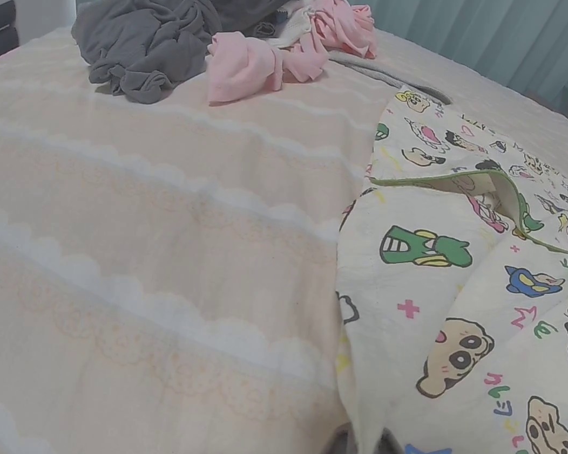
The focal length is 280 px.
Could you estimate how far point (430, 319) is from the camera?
4.21 inches

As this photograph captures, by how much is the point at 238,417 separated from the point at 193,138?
0.610 ft

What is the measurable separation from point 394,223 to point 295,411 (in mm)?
108

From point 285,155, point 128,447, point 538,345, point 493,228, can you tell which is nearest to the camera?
point 128,447

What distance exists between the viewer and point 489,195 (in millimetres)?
179

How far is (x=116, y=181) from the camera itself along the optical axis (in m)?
0.170

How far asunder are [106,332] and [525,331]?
0.681 ft

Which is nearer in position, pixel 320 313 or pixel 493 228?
pixel 320 313

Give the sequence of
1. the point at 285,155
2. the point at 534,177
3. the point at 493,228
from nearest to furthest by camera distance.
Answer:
the point at 493,228
the point at 285,155
the point at 534,177

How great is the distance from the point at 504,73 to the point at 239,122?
166.4 centimetres

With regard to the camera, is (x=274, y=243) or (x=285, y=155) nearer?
(x=274, y=243)

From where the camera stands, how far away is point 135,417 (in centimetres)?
8.7

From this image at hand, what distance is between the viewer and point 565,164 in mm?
405

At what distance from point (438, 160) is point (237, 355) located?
21.4 centimetres

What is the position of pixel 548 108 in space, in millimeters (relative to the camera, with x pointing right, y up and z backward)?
(1359, 749, -1058)

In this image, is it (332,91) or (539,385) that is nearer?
(539,385)

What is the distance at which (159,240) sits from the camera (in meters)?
0.141

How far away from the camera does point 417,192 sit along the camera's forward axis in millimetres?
167

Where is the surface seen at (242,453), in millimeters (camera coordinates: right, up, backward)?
(-20, -79, -81)

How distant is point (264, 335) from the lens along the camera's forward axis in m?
0.112

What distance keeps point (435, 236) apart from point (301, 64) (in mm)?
268

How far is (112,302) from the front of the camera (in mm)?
116

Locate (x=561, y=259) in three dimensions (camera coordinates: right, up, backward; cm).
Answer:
(23.1, -1.6, -16.0)
